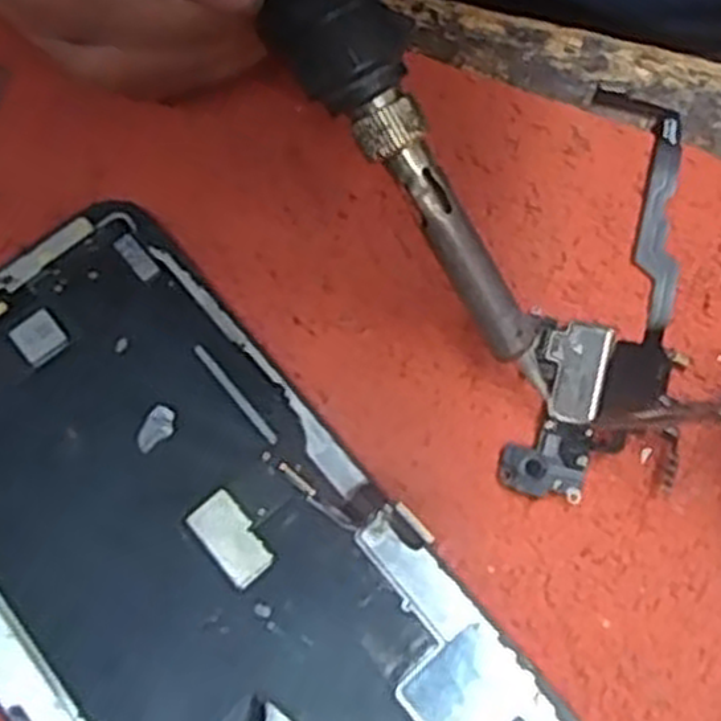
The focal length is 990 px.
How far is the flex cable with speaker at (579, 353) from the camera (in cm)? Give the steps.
Edges: (668, 109), (563, 499)
True span ≈ 8.2 cm
Span in the image = √((668 − 563)² + (499 − 109)²) = 404 px
Distance from the camera = focal length × true span / span in the image = 990 × 8.2 / 404 = 20.1 cm
